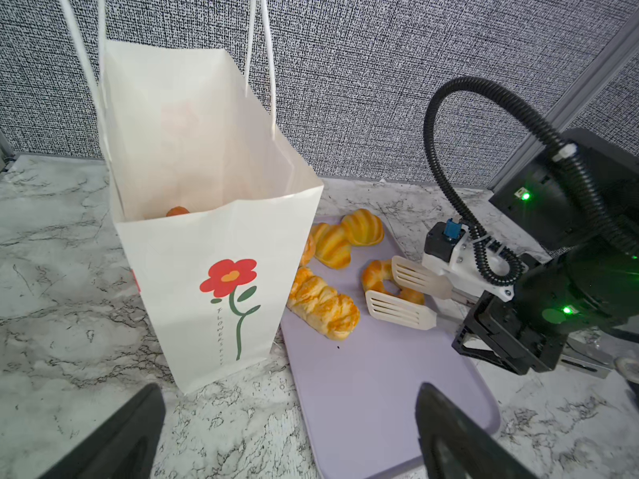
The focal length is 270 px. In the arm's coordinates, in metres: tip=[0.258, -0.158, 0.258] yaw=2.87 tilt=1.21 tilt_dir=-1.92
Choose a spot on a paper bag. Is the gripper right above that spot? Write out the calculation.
Paper bag: pixel (207, 257)
Spot straight below the gripper: (234, 464)
Offset right in the image ≈ -0.040 m
Offset up in the image ≈ 0.071 m
Image right, in the arm's axes = (cos(yaw), sin(yaw)) = (cos(2.87), sin(2.87)) = (-0.963, 0.268)
Image up, in the arm's axes = (-sin(yaw), cos(yaw)) = (-0.268, -0.963)
Move = offset right × image right + offset up × image up = -0.040 × (-0.963, 0.268) + 0.071 × (-0.268, -0.963) = (0.019, -0.079) m
Goal = tip + move = (0.258, -0.158) + (0.019, -0.079) = (0.277, -0.237) m
Length of the move = √(0.019² + (-0.079)²) = 0.081 m
Lined up (within 0.02 m)? 0.081 ≥ 0.02, so no
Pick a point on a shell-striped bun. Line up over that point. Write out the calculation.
Shell-striped bun: pixel (362, 227)
Spot straight below the gripper: (234, 464)
Offset right in the image ≈ 0.188 m
Offset up in the image ≈ 0.319 m
Image right, in the arm's axes = (cos(yaw), sin(yaw)) = (cos(2.87), sin(2.87)) = (-0.963, 0.268)
Image up, in the arm's axes = (-sin(yaw), cos(yaw)) = (-0.268, -0.963)
Move = offset right × image right + offset up × image up = 0.188 × (-0.963, 0.268) + 0.319 × (-0.268, -0.963) = (-0.267, -0.257) m
Goal = tip + move = (0.258, -0.158) + (-0.267, -0.257) = (-0.009, -0.415) m
Length of the move = √((-0.267)² + (-0.257)²) = 0.371 m
Lined up before the move (within 0.02 m)? 0.371 ≥ 0.02, so no
